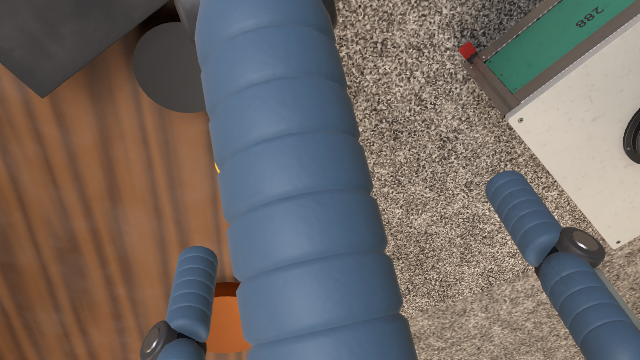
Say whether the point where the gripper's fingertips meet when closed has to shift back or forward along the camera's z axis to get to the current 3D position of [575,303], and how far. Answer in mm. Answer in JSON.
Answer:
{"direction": "back", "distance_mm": 35}

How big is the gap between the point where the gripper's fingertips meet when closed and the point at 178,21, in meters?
0.263

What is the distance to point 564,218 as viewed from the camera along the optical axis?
160.9 cm

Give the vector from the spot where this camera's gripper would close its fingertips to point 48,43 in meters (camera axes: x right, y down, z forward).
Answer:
(-0.200, -0.088, 0.183)

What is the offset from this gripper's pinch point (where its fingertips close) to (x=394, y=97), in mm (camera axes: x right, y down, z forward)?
(190, -202, 1106)

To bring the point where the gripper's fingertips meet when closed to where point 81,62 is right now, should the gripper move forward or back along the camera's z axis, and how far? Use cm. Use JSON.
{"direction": "forward", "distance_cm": 19.4}

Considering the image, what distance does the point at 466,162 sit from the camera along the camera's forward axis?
1.432 m

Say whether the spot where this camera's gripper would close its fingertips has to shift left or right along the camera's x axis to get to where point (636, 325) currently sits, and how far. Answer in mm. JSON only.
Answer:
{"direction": "right", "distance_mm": 85}

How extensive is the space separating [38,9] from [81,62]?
0.143 ft

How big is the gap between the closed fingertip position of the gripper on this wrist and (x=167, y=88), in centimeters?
28.1

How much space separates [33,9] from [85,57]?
1.74 inches

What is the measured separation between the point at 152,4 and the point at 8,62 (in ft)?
0.387

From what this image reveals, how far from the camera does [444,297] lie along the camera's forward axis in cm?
178.8

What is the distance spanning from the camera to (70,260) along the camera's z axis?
545 millimetres

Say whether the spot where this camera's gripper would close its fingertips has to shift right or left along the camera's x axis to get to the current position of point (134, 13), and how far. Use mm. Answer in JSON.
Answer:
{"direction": "left", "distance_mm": 135}

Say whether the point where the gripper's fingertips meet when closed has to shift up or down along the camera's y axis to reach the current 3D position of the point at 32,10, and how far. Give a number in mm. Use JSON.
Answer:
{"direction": "up", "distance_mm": 107}

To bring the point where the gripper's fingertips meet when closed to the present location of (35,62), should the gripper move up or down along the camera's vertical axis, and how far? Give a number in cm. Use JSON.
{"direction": "up", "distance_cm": 7.6}

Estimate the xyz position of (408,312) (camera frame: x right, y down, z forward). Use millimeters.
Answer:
(325, 487, 1819)

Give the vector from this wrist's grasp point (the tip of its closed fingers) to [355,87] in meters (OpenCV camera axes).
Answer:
(0.087, -0.223, 1.077)

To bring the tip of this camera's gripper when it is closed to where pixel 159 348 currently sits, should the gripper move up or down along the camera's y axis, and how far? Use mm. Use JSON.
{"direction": "down", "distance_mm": 66}
